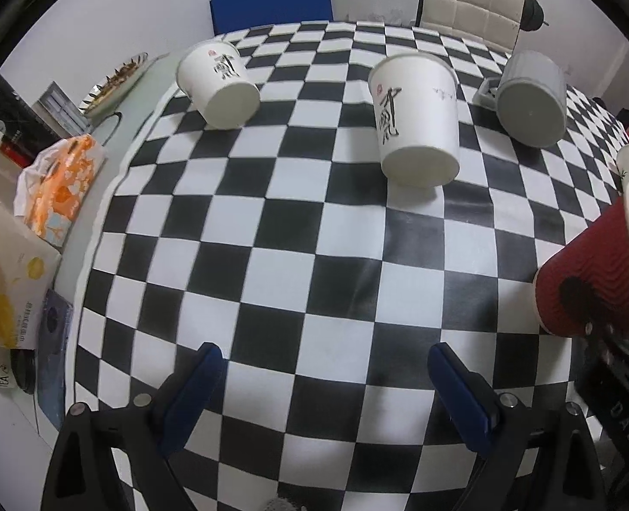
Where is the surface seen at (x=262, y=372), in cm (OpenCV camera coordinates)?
(-3.4, 7.5, 15.6)

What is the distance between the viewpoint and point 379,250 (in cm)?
17.5

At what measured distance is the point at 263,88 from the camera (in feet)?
0.818

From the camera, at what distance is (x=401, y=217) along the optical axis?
18.2cm

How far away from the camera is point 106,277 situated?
0.193 metres

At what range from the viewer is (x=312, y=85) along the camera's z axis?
0.798 feet

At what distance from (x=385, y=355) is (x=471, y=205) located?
0.439ft

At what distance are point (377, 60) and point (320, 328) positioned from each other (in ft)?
1.022

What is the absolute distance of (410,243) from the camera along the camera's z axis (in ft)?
0.574

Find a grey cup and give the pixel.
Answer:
(531, 101)

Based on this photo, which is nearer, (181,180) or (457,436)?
(457,436)

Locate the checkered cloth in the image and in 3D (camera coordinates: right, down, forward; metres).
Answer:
(279, 235), at (-0.025, -0.014, 0.186)

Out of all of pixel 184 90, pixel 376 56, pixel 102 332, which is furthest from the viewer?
pixel 376 56

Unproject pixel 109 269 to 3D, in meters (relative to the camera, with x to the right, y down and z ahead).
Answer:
(-0.196, 0.010, 0.196)

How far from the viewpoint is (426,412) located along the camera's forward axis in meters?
0.137

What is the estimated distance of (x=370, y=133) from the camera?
0.211m

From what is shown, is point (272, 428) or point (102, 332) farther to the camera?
point (102, 332)

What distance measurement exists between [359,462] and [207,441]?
106mm

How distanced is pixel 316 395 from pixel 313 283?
0.073m
